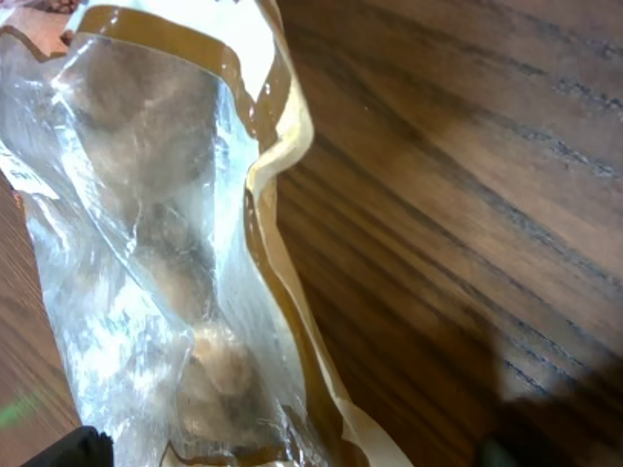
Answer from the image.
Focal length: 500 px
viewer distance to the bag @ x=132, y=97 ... 0.09 m
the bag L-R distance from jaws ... 0.03 m left
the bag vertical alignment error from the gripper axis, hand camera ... 0.06 m up
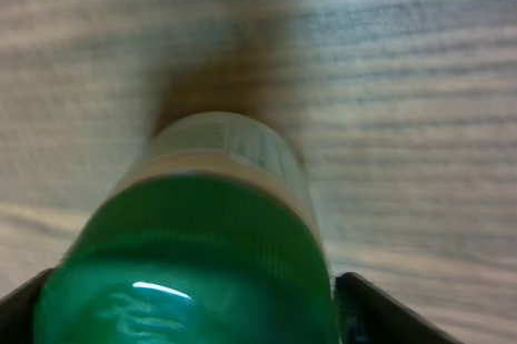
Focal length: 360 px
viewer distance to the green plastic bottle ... 0.06 m
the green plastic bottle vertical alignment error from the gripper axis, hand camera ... 0.03 m up
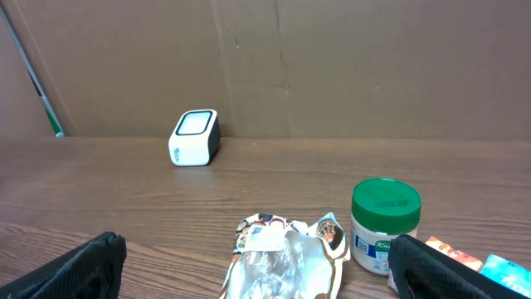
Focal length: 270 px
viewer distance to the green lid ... 0.27 m
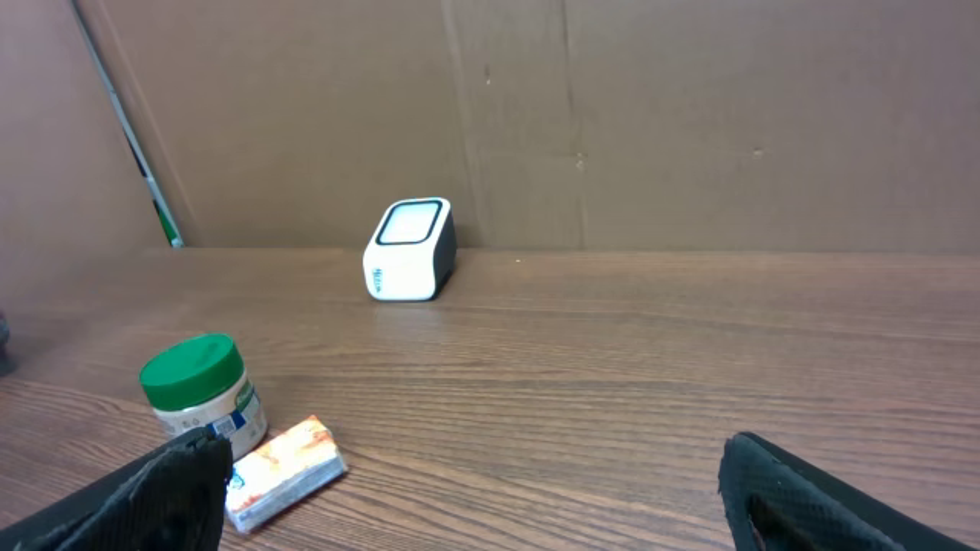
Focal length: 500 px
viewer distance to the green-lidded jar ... 0.34 m
